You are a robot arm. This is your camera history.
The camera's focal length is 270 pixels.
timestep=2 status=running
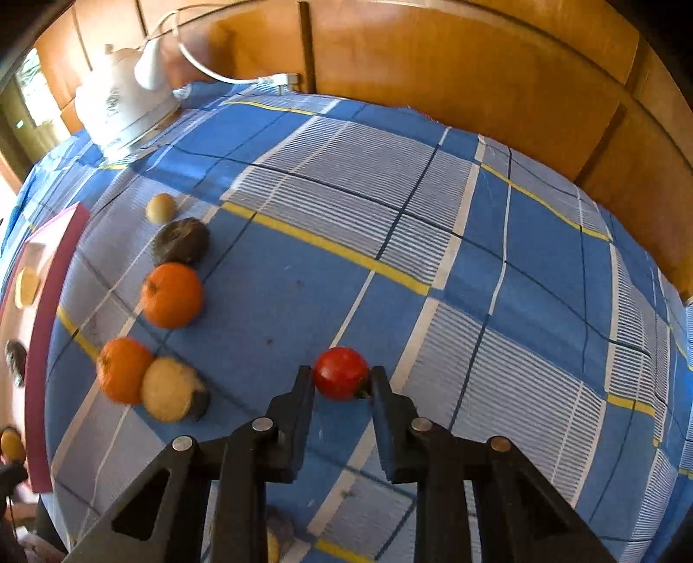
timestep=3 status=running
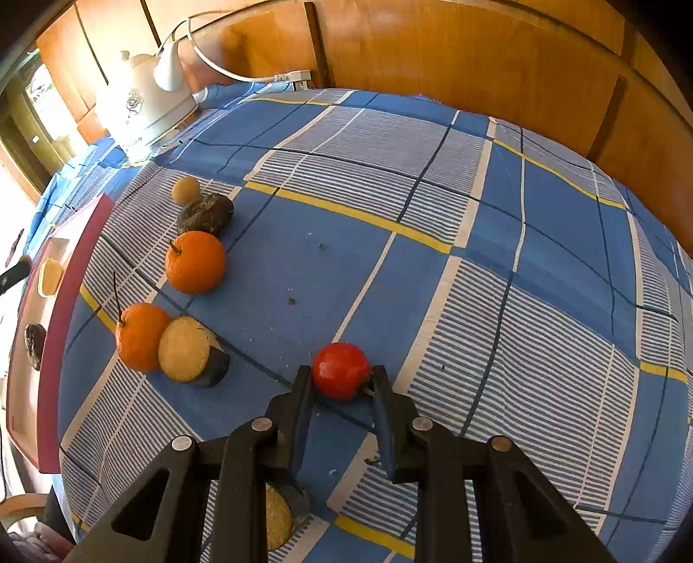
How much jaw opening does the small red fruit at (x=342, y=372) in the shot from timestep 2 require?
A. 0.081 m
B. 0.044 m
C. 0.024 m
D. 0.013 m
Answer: C
